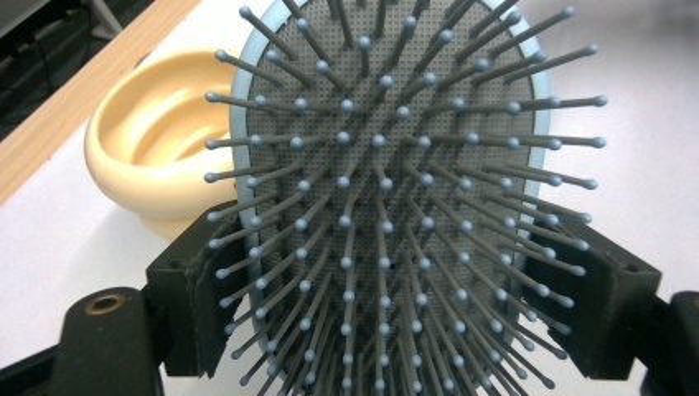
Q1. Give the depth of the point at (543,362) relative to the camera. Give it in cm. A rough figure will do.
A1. Approximately 19 cm.

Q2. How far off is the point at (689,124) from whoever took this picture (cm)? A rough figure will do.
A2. I'd say 26 cm.

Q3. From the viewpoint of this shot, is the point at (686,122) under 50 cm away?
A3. Yes

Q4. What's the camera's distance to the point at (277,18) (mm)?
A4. 77 mm.

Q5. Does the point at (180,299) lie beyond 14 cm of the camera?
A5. No

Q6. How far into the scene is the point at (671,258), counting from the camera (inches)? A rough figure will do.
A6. Roughly 8 in from the viewpoint.

